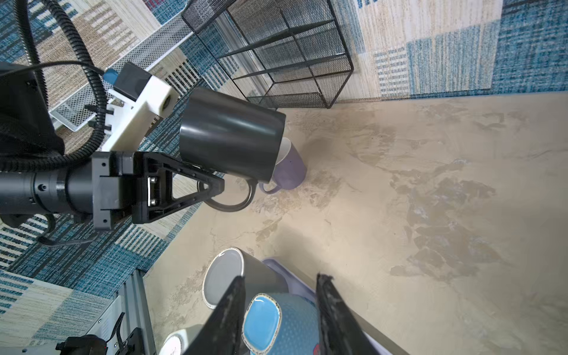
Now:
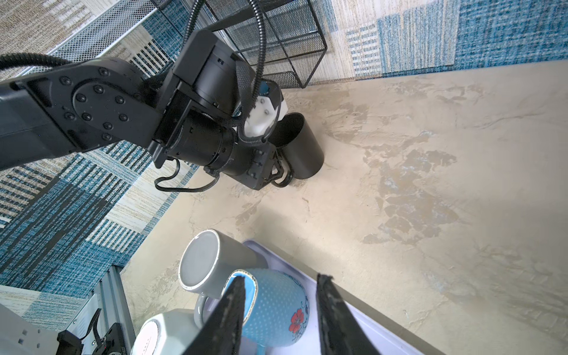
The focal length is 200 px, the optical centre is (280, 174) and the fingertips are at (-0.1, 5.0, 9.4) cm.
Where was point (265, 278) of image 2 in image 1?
[288, 305]
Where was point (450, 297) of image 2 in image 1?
[491, 348]
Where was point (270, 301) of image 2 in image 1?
[293, 330]
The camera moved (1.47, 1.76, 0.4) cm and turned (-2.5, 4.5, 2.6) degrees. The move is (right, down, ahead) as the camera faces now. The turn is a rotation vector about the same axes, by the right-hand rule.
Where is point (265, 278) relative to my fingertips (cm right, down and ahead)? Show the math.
Match in image 1: (288, 305)
Lens distortion: small, but non-square pixels can throw off triangulation
Depth ≈ 23.1 cm
Right of the camera ≈ -1.8 cm
Down from the camera ≈ 11.2 cm
Offset = (right, down, depth) - fingertips = (-1.8, 11.2, 23.1) - (-0.1, 5.0, 9.4) = (-1.7, 6.2, 13.7) cm
Would closing now pinch that exact spot? no
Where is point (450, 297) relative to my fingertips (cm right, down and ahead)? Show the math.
Match in image 1: (491, 348)
Lens distortion: small, but non-square pixels can throw off triangulation
Depth ≈ 21.3 cm
Right of the camera ≈ 18.2 cm
Down from the camera ≈ 12.3 cm
Offset = (right, down, depth) - fingertips = (18.2, 12.3, 21.3) - (-0.1, 5.0, 9.4) = (18.3, 7.3, 11.9) cm
Would closing now pinch that exact spot? no
